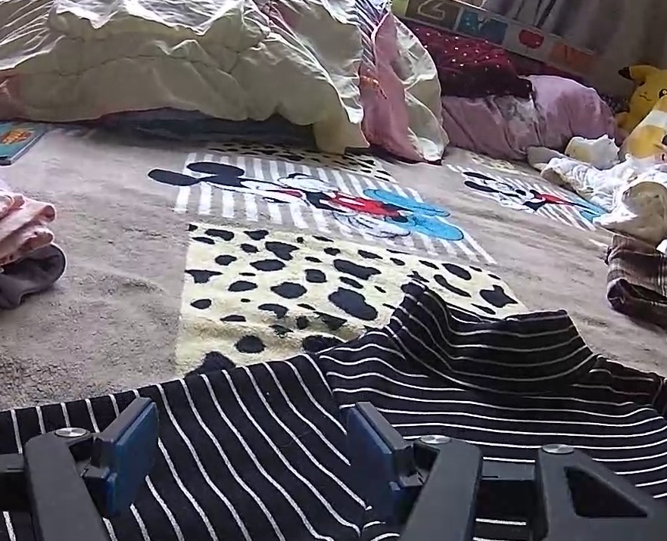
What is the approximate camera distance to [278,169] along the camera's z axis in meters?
0.78

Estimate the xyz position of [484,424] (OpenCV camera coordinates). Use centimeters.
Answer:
(8.7, 8.6, 30.5)

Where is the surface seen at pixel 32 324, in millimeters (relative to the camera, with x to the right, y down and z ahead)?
(-182, 33, 308)

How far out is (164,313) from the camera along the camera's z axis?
14.11 inches

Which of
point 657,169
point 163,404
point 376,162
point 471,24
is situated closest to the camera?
point 163,404

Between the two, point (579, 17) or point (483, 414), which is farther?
point (579, 17)

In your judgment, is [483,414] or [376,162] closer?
[483,414]

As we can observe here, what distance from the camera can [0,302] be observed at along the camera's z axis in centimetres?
31.5

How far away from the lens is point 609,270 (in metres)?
0.64

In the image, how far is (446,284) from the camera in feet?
1.69

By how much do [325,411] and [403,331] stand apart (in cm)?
9.3

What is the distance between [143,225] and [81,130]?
1.395ft

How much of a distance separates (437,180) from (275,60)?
34.8 cm

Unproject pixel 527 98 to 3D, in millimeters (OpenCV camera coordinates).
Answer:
(551, -473, 1461)

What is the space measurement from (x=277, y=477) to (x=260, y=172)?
0.57m

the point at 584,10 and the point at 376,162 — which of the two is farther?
the point at 584,10

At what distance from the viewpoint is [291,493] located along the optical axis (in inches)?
8.78

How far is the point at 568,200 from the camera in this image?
112.0 cm

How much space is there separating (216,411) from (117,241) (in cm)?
24.9

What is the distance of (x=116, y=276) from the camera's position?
389 mm

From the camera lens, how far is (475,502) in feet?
0.27

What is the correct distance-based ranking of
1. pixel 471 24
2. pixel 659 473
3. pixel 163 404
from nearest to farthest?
1. pixel 163 404
2. pixel 659 473
3. pixel 471 24

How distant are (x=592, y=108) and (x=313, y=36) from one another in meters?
0.86
